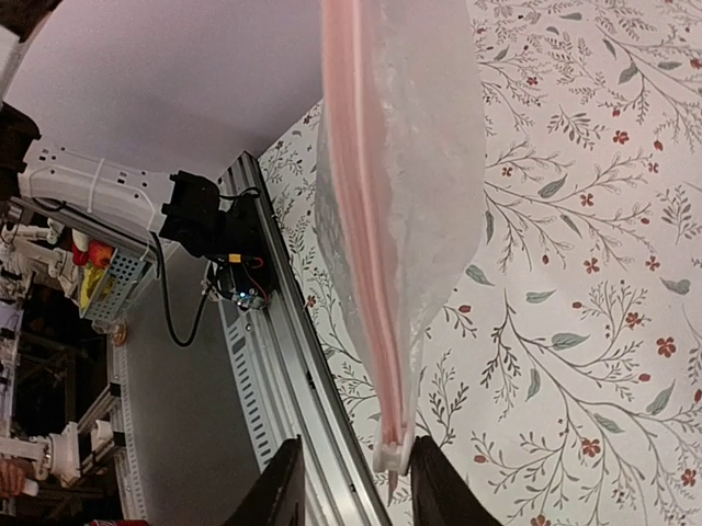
Question: Find the real distance, not the image one, between the point at [83, 344] and the point at [27, 317].
Answer: 27.6 in

Question: For this image, determine the depth of the point at [169, 466].
Answer: 19.0 in

Question: How much depth separates the point at [505, 318] from the point at [217, 321]?
Answer: 8.9 in

Question: how far apart the point at [299, 289] and the point at [505, 318]
Answer: 9.8 in

Question: Based on this photo, what's the distance between the point at [235, 352] and the point at [169, 466]?
Answer: 9.5 in

Question: does the point at [235, 352] exceed 50 in in distance from the camera
Write 1 for yes and 0 for no.
Answer: 0

Question: How much distance separates the camera from the point at [299, 289]?
Answer: 17.8 in

Question: Tell me how far into the scene the point at [83, 344] sits, measured from the camera.
Answer: 111.8 in

